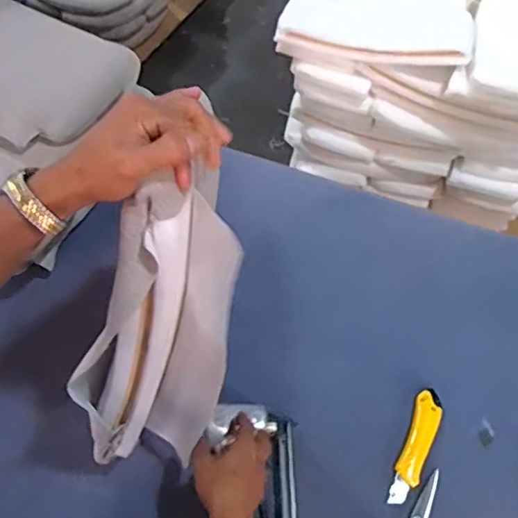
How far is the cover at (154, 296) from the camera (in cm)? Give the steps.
Edges: (199, 161), (104, 463)
Actual size across the view: about 31.6 cm
Size in the image = sqrt((199 - 104)^2 + (463 - 161)^2) = 317 px
Focal length: about 550 px
Depth = focal length * actual size / size in the image = 550 * 31.6 / 317 = 54.8 cm
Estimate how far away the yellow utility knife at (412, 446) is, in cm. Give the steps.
Edges: (434, 391), (399, 504)
Actual size across the view: about 16.4 cm
Size in the image = sqrt((434 - 399)^2 + (504 - 391)^2) = 118 px
Depth = focal length * actual size / size in the image = 550 * 16.4 / 118 = 76.4 cm
